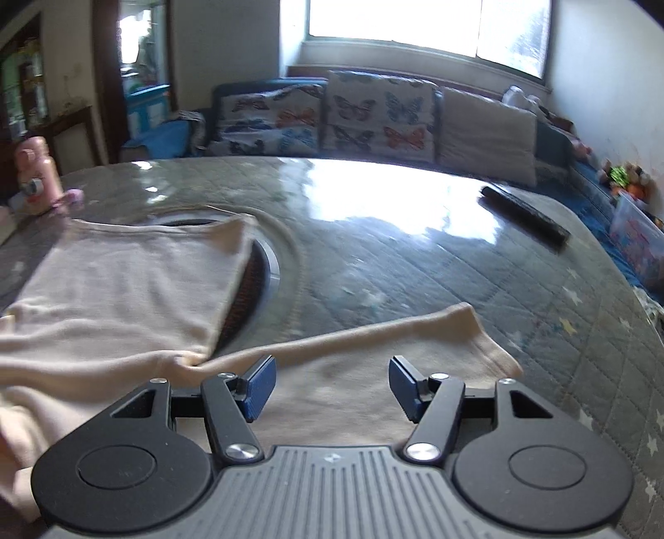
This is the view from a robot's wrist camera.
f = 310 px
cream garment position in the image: (125, 286)
